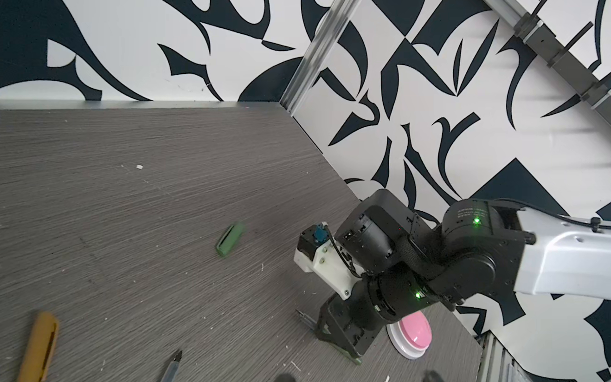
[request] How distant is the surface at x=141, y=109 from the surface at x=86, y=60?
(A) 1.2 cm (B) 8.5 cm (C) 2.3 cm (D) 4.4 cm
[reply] B
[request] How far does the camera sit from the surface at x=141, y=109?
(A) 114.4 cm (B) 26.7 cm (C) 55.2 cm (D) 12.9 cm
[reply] C
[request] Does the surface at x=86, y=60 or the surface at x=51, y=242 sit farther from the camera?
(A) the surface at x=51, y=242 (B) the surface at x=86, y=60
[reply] B
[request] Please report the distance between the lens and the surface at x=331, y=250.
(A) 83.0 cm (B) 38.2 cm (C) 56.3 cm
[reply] B
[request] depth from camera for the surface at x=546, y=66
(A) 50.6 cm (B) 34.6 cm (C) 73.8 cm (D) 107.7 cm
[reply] A
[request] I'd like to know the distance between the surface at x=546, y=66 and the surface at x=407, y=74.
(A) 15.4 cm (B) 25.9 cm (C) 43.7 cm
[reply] B
